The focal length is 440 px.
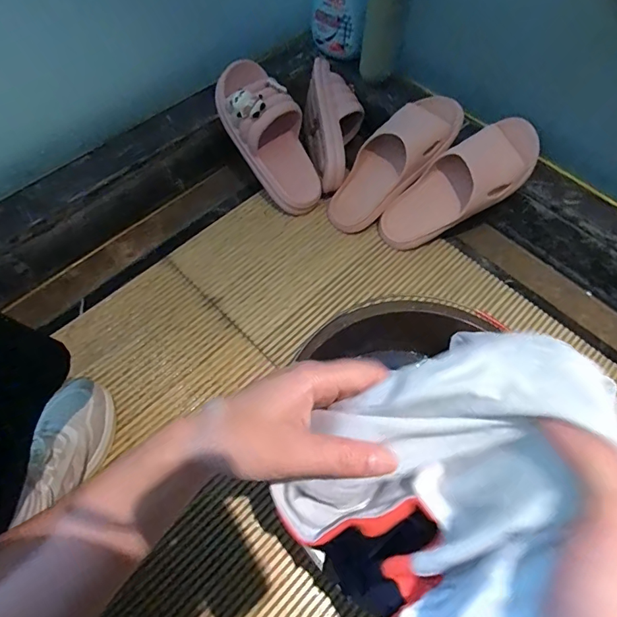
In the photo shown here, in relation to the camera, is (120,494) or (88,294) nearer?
(120,494)

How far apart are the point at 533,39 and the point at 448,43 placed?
12.3 centimetres

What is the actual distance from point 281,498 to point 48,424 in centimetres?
34.8

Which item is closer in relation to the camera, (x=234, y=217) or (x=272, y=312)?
(x=272, y=312)

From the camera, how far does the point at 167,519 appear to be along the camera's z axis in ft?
0.864

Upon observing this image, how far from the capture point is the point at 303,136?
762 millimetres

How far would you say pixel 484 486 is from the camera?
0.712 ft

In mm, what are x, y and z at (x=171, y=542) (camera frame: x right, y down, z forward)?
(-158, 270, 510)

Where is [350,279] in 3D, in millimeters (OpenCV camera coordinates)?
(66, -47, 701)

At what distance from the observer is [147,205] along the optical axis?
708 mm

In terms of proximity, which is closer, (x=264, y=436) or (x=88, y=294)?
(x=264, y=436)

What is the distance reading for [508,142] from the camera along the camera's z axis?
61.3cm

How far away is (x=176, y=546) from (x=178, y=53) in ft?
2.139

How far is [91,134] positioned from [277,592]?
696 mm

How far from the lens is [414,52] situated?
2.299 ft

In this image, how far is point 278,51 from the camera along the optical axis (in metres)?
0.754

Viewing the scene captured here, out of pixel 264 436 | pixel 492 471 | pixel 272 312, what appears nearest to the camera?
pixel 492 471

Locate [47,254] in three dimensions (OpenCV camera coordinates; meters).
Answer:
(-0.379, -0.079, 0.641)

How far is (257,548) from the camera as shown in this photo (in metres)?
0.504

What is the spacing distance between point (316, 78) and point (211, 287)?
401 millimetres

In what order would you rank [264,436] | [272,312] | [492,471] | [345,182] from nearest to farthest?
[492,471]
[264,436]
[272,312]
[345,182]

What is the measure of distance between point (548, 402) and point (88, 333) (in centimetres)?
59.3

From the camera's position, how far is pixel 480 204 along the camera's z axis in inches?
25.72
